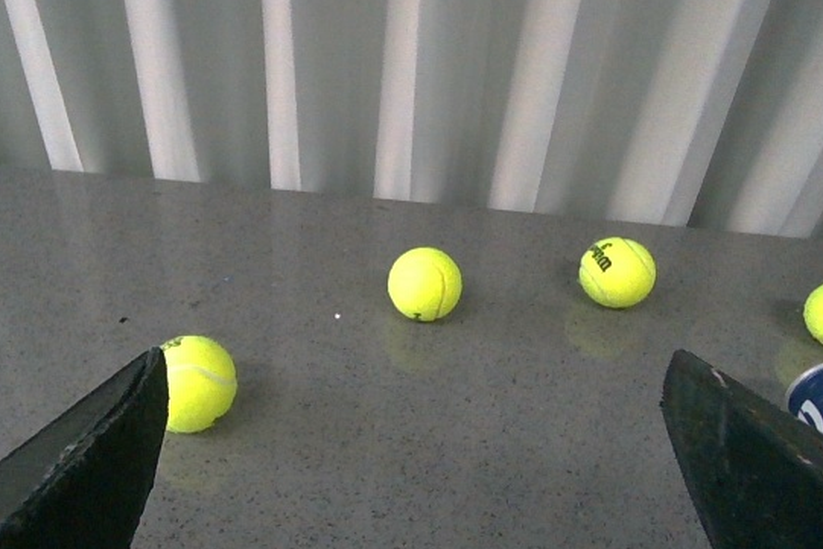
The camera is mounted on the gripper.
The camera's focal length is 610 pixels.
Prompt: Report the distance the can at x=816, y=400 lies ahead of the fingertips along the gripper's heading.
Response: 20.6 cm

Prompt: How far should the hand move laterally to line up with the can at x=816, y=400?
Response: Right by 28.6 cm

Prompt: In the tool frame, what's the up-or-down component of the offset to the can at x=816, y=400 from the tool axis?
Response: Down by 20.7 cm

